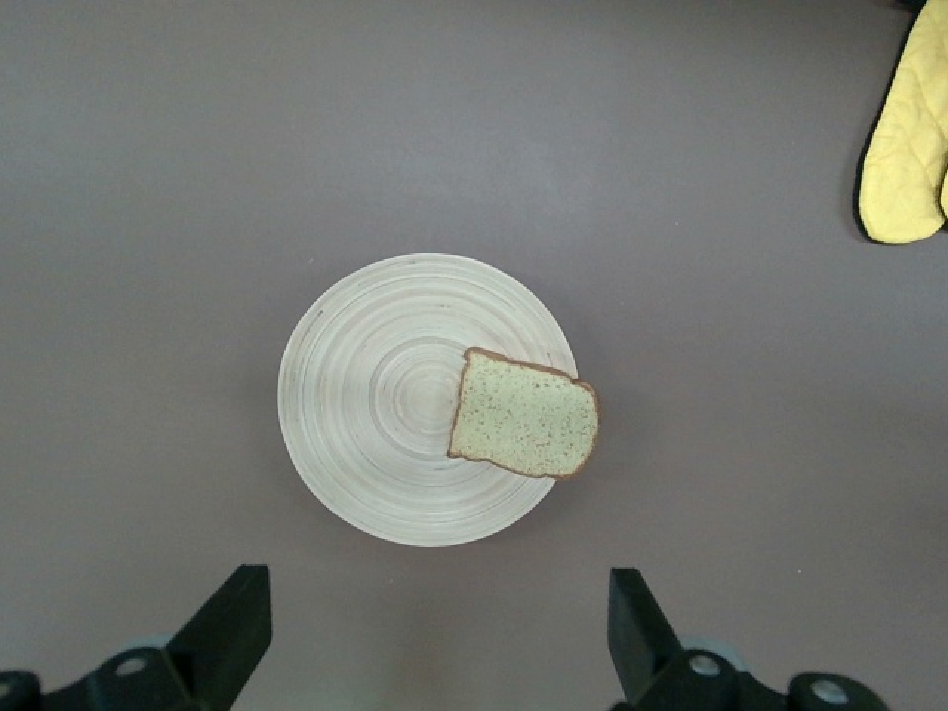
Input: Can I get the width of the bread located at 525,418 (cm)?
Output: The bread located at 525,418: about 13.8 cm.
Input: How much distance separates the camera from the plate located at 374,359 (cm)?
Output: The plate located at 374,359 sits about 58.6 cm away.
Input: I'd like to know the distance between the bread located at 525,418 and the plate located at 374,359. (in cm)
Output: Straight line: 16.5 cm.
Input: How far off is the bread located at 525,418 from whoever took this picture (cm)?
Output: Its depth is about 56.3 cm.
